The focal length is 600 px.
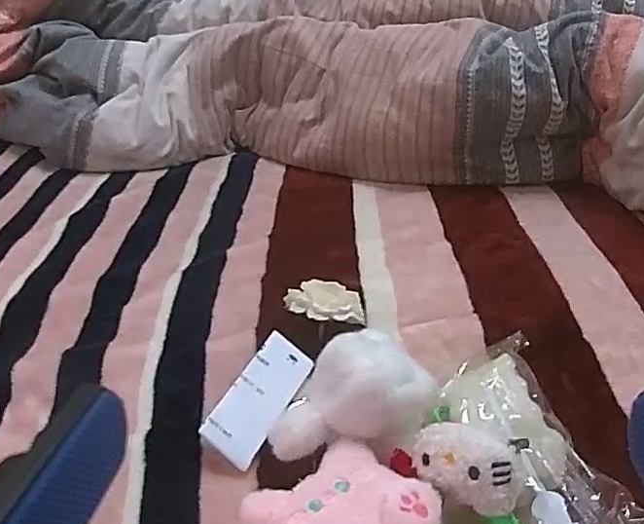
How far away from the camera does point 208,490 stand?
12.17 inches

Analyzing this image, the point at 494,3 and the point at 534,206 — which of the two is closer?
the point at 534,206

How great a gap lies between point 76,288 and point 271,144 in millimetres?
307

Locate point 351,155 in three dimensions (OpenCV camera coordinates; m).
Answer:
(0.030, -0.111, 0.616)

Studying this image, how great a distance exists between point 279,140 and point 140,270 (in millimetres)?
260

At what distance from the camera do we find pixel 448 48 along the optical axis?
55.8 centimetres

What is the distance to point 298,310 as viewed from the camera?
0.390 m

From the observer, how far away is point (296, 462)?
1.065 feet

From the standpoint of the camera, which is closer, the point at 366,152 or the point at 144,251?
the point at 144,251

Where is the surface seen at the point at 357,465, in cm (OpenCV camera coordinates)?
(1.5, 9.6, 27.2)

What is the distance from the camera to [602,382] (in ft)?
1.182

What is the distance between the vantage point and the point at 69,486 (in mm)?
92

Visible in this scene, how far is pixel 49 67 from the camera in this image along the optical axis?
64.9 cm

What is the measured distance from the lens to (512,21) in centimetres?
65.7

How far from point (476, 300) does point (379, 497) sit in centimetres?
21.7

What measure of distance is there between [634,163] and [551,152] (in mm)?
97

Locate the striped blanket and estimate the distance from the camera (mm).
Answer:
[12,295], 443 mm
